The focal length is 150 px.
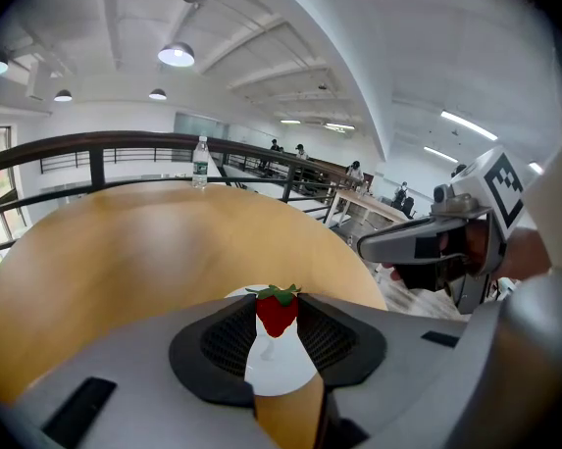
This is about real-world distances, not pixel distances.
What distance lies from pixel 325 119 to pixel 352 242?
4871 millimetres

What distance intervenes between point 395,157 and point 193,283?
6.670 metres

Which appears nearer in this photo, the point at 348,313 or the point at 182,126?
the point at 348,313

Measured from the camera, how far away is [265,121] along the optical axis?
5244 millimetres

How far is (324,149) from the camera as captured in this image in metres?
5.307

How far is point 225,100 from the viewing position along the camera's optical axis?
4.416 m

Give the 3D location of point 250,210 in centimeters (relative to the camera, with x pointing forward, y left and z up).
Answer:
(52.4, 10.9, 5.1)

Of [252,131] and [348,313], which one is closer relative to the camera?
[348,313]

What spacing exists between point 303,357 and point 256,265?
0.180 metres

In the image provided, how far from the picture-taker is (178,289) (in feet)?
0.608

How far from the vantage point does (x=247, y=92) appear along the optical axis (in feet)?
13.875

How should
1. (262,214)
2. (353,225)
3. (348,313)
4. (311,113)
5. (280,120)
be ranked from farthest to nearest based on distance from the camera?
(280,120)
(311,113)
(353,225)
(262,214)
(348,313)

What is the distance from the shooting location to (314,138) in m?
5.230

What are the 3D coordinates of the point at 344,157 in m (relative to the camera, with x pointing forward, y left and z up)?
(5.240, -2.493, 2.600)

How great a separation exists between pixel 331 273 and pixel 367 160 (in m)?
6.317

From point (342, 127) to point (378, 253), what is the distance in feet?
20.648

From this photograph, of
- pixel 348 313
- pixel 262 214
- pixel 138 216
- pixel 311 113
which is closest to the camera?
pixel 348 313

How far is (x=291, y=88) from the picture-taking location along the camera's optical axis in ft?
11.774

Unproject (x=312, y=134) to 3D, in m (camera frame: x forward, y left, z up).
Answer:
(5.189, -1.245, 3.487)

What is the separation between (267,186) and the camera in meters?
4.192

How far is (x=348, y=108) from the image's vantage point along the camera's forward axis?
3.665 metres

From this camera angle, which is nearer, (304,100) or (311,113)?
(304,100)

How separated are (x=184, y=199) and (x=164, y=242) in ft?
0.867
